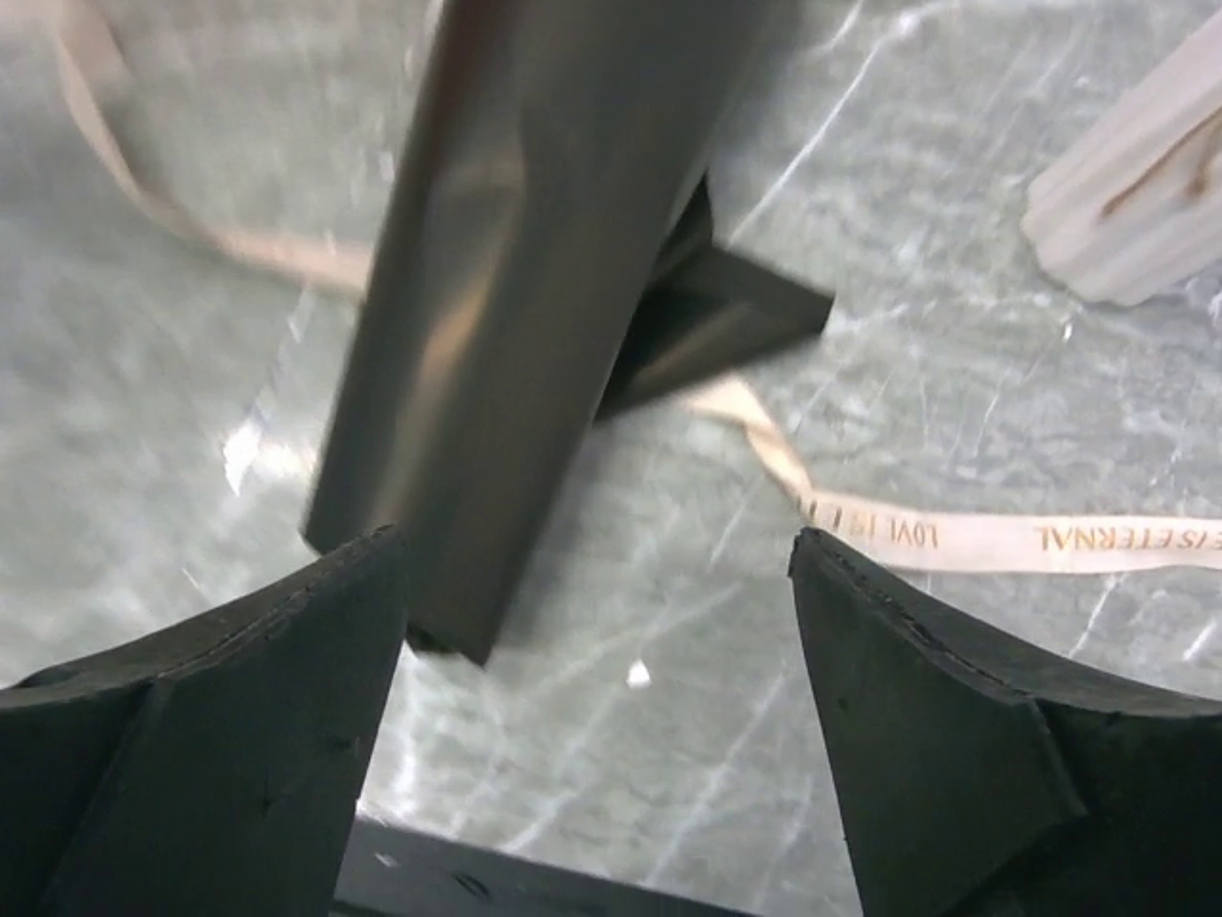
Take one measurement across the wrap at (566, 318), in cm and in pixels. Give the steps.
True size ~ 15.3 cm
Edge pixels: (375, 266), (740, 365)
Apparent size = sqrt((740 - 375)**2 + (365 - 266)**2) = 378 px
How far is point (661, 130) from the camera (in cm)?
26.9
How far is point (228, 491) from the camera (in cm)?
28.7
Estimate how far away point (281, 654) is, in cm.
9.6
